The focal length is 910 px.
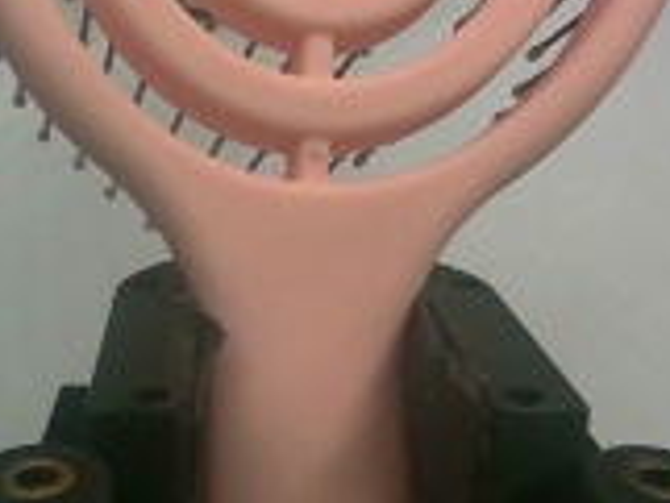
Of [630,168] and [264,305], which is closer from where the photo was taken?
[264,305]

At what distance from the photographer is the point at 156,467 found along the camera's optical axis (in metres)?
0.075

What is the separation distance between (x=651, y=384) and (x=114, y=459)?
0.181m

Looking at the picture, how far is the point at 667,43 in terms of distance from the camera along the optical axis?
0.324 metres

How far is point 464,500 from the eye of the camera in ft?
0.261

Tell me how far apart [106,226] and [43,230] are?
0.017 metres

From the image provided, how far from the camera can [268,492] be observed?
88 mm

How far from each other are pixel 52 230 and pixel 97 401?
0.566 feet

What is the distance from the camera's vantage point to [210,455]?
0.089 metres

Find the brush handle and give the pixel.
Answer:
(310, 434)

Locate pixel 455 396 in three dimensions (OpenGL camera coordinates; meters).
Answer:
(0.011, -0.013, -0.083)

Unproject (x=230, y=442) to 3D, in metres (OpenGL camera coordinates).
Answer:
(-0.011, -0.019, -0.089)

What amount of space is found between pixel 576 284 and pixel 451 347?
16.5 cm

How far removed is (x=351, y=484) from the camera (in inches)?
3.52

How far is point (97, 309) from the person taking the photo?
8.73 inches

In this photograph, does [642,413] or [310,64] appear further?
[642,413]

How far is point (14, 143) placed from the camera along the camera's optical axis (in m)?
0.258

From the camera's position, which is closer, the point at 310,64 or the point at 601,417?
the point at 310,64
